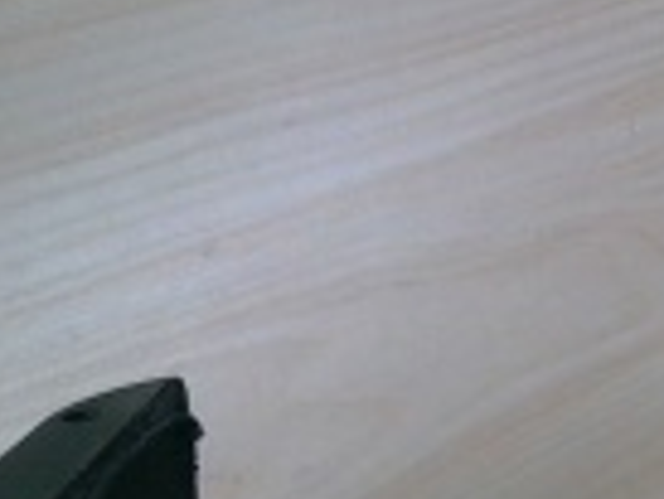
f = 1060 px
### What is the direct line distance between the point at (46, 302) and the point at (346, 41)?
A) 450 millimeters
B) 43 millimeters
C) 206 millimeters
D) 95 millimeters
D

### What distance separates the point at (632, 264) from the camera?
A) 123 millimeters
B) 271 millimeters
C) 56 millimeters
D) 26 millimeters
B

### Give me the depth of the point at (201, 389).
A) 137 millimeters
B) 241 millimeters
B

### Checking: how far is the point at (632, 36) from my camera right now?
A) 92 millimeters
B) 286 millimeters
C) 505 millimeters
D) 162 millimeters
B

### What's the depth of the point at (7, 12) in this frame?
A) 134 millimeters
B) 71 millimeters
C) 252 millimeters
C

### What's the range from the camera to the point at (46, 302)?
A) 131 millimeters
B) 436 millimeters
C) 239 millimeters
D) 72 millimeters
C

